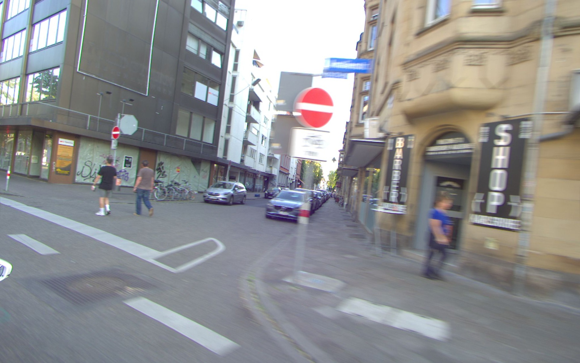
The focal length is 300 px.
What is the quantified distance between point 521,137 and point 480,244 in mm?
2065

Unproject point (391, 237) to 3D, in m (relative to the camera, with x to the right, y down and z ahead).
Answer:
(2.68, 1.21, 7.96)

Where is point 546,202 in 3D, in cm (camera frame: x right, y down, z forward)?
(440, 21, 513)

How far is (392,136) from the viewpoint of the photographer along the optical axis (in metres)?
8.38

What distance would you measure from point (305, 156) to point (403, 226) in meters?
4.56

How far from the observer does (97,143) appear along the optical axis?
17.8 metres

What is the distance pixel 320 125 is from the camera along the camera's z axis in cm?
430

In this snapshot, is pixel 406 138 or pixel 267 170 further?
pixel 267 170

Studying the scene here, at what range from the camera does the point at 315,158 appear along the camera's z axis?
14.2 ft

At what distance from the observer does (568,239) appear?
4.96m

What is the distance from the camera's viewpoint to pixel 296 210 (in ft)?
44.4

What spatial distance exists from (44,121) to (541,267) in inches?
783

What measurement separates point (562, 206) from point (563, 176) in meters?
0.49

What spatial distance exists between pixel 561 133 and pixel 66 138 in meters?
20.5

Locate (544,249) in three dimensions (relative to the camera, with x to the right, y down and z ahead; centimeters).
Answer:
(434, 99, 512)

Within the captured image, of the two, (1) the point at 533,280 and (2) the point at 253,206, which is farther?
(2) the point at 253,206

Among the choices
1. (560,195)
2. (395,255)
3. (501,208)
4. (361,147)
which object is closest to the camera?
(560,195)

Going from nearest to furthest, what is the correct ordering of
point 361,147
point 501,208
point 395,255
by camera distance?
point 501,208 < point 395,255 < point 361,147

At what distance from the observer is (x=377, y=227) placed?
895cm

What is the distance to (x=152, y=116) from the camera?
20403mm

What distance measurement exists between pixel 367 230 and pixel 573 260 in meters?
6.87

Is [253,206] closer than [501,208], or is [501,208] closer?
[501,208]

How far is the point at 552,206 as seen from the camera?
16.7ft
